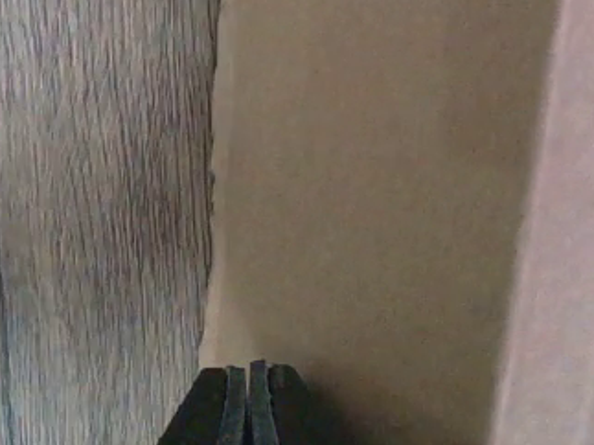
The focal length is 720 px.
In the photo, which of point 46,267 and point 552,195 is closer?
point 552,195

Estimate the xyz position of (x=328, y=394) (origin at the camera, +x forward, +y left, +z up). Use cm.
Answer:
(9.2, -0.4, -2.1)

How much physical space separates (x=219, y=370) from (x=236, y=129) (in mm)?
37

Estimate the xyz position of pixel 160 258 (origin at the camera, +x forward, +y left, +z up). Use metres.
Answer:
(0.119, 0.022, -0.006)

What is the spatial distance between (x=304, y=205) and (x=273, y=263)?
1.2 centimetres

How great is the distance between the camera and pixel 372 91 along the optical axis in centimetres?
7.8

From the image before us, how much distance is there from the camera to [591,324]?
0.218 ft

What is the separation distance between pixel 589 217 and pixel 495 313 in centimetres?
1.2

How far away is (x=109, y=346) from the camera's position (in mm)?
120

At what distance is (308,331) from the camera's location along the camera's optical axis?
0.094 meters

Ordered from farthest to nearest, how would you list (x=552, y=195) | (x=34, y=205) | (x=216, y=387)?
(x=34, y=205)
(x=216, y=387)
(x=552, y=195)

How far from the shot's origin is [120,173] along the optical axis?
0.364 feet

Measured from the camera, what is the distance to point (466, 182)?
0.067 metres

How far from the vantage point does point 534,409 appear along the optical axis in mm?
68

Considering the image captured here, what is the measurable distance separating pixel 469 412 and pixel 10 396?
7.7cm

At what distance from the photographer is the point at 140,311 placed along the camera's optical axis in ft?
0.394

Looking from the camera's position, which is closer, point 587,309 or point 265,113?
point 587,309

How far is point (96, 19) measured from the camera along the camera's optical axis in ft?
0.334

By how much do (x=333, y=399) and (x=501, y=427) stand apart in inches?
1.05

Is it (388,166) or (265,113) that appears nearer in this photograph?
(388,166)

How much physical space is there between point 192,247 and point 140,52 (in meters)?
0.033

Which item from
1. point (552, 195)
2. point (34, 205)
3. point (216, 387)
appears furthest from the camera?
point (34, 205)

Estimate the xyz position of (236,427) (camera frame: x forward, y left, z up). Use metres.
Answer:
(0.076, 0.006, -0.021)
